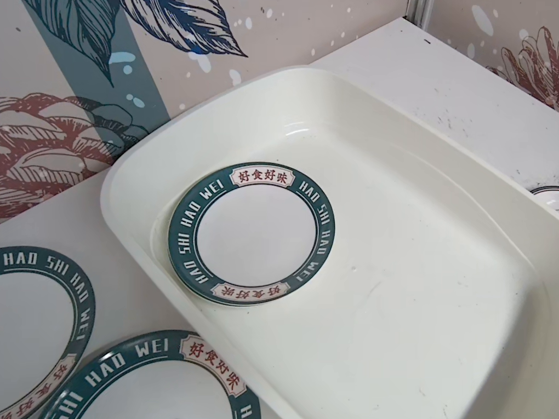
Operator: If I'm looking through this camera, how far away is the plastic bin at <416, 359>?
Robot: From the lens, the plastic bin at <416, 359> is about 35.6 cm away.
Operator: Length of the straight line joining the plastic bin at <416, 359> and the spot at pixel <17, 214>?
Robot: Measured point to point, the plastic bin at <416, 359> and the spot at pixel <17, 214> are 48.4 cm apart.
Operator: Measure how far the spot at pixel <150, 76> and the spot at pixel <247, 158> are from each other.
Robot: The segment joining the spot at pixel <150, 76> and the spot at pixel <247, 158> has a length of 15.0 cm.
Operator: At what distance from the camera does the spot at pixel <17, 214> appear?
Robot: Relative to the camera, the spot at pixel <17, 214> sits at a depth of 51.9 cm.
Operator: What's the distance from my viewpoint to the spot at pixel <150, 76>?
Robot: The estimated depth of the spot at pixel <150, 76> from the camera is 53.1 cm.
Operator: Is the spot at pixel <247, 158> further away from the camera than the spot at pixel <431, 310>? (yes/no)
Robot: Yes.
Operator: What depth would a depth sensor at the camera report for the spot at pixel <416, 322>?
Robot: The spot at pixel <416, 322> has a depth from the camera of 37.8 cm.
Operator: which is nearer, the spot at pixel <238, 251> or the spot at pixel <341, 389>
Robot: Measured from the camera, the closer of the spot at pixel <238, 251> and the spot at pixel <341, 389> is the spot at pixel <341, 389>.
